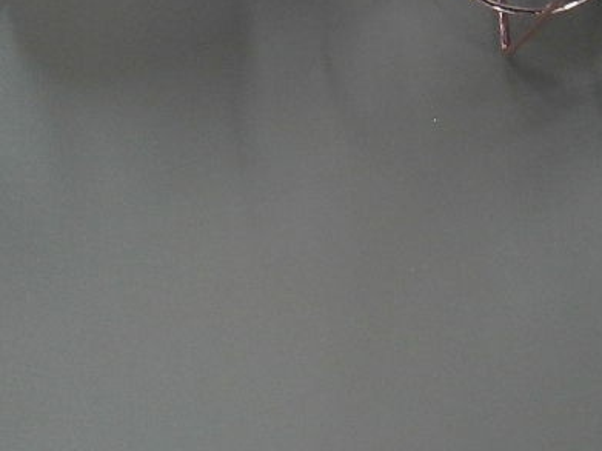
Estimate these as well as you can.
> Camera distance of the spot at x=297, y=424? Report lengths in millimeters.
351 mm
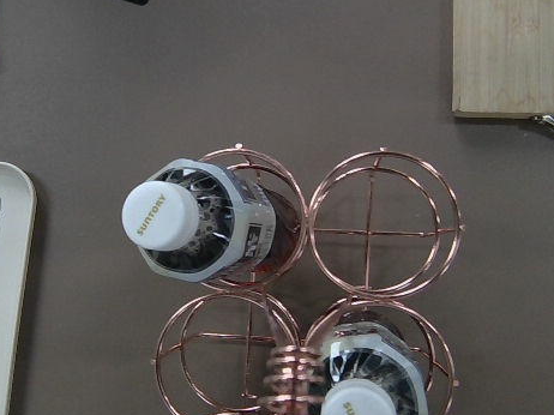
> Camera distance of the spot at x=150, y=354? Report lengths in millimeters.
457 mm
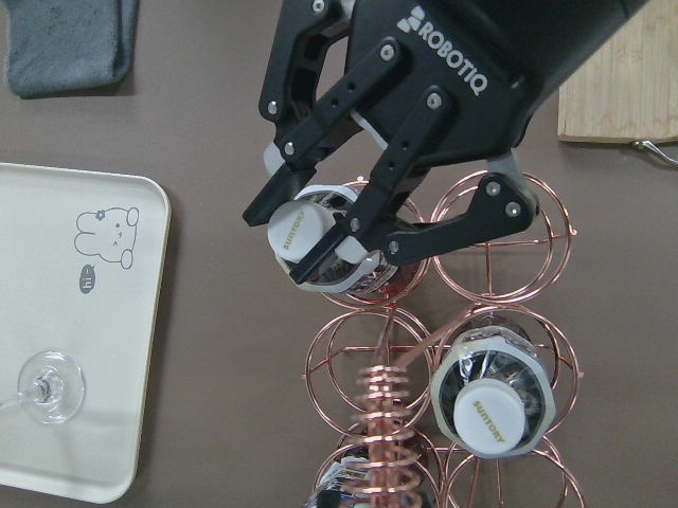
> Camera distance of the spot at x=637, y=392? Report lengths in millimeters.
415 mm
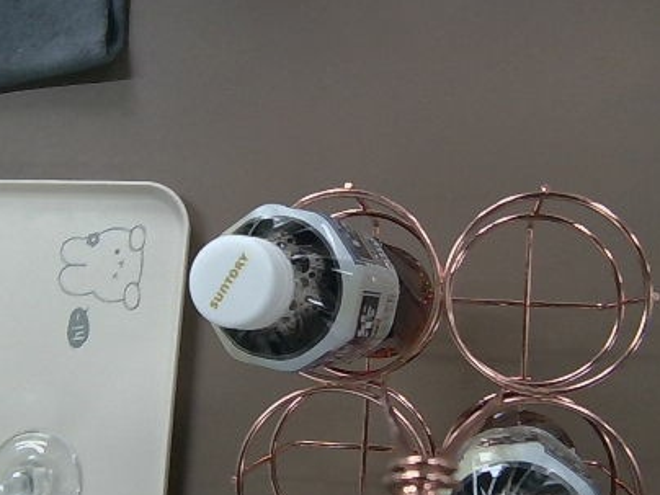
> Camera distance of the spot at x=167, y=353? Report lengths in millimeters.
526 mm
